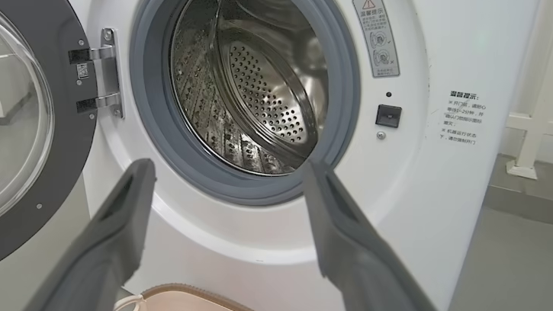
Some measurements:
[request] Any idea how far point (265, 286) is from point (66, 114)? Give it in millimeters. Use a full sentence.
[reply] The real-world distance between point (265, 286) and point (66, 114) is approximately 355 millimeters.
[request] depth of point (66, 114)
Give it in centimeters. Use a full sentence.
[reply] The depth of point (66, 114) is 46.8 centimeters.
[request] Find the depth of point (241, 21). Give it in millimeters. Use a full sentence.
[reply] Point (241, 21) is at a depth of 733 millimeters.
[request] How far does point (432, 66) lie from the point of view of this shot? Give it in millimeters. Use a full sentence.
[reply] In this image, the depth of point (432, 66) is roughly 341 millimeters.
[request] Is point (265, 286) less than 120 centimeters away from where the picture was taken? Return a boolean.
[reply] true
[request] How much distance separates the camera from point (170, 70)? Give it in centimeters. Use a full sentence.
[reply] Seen from the camera, point (170, 70) lies at a depth of 56.3 centimeters.
